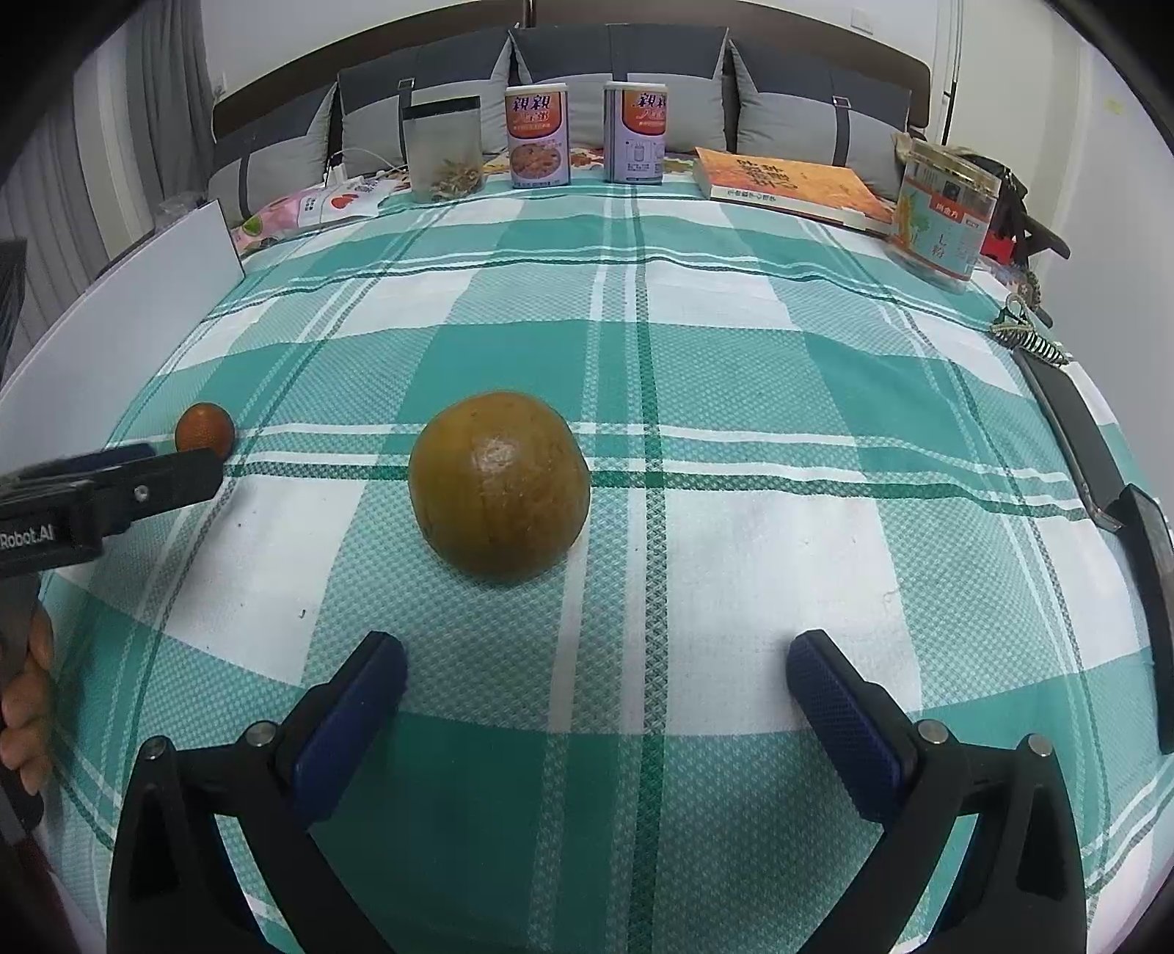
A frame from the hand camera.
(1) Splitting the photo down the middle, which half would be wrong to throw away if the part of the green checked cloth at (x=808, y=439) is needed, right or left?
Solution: right
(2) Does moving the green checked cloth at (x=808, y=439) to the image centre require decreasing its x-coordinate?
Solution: yes
